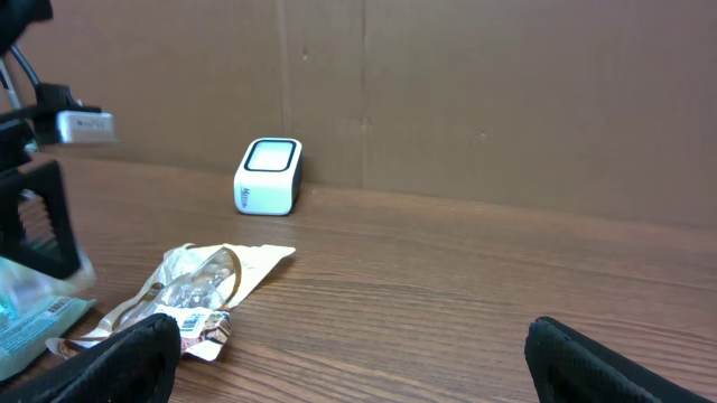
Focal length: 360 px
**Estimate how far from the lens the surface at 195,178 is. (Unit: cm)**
The camera sees the surface at 195,178 at a depth of 70 cm.

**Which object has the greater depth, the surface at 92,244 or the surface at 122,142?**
Comparing how far the surface at 92,244 and the surface at 122,142 are from the camera, the farther is the surface at 122,142.

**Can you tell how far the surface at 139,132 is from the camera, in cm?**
From the viewpoint of this photo, the surface at 139,132 is 76 cm away.

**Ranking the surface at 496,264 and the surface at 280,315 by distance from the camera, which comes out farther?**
In this photo, of the surface at 496,264 and the surface at 280,315, the more distant one is the surface at 496,264.

